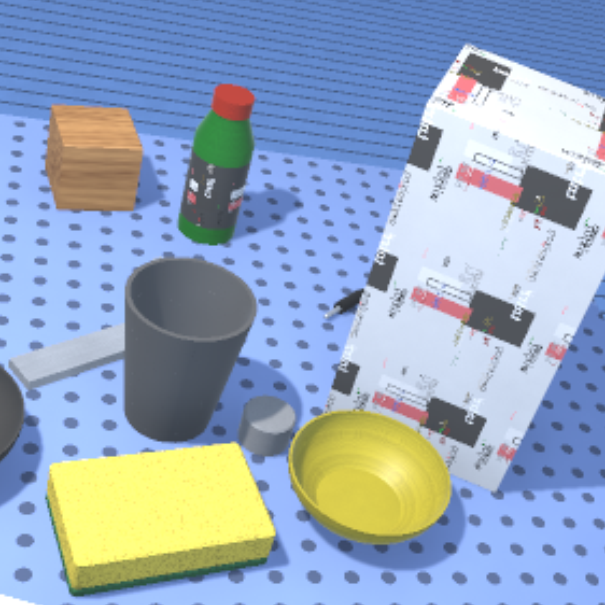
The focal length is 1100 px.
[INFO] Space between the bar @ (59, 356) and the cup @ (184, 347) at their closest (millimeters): 27 mm
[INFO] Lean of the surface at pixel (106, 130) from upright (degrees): 90°
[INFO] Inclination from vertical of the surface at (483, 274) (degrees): 0°
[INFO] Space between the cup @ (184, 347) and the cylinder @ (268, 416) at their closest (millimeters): 17 mm
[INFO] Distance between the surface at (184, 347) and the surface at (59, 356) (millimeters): 127 mm
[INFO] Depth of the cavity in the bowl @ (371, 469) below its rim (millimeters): 30 mm
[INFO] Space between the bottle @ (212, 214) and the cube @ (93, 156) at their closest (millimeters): 35 mm
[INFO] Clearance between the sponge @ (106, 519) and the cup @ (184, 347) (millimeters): 26 mm
